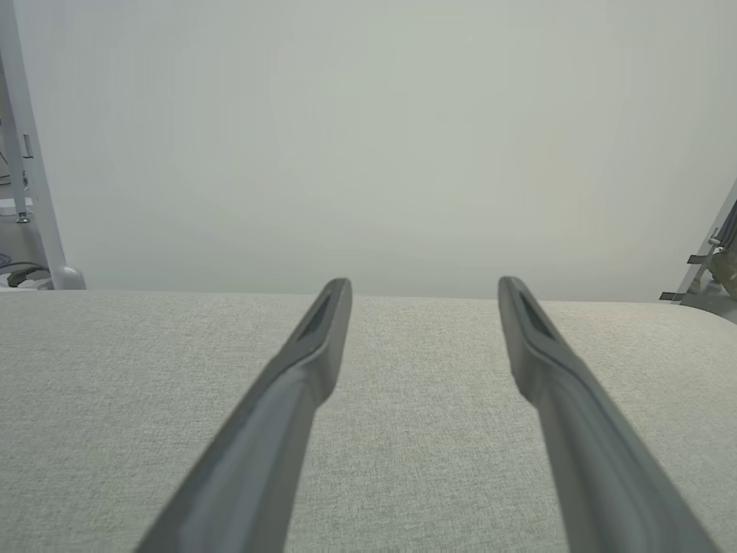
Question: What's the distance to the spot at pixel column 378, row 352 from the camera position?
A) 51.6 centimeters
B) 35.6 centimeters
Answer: B) 35.6 centimeters

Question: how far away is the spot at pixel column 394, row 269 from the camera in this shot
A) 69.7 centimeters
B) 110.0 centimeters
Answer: A) 69.7 centimeters

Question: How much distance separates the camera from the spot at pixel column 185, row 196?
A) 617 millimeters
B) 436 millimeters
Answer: A) 617 millimeters

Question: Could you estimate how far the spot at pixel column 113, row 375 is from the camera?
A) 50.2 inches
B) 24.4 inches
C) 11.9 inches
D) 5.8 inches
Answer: C) 11.9 inches

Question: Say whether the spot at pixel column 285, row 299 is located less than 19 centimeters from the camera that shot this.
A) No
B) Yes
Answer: A) No

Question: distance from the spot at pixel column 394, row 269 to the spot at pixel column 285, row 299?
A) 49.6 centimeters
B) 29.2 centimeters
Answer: B) 29.2 centimeters

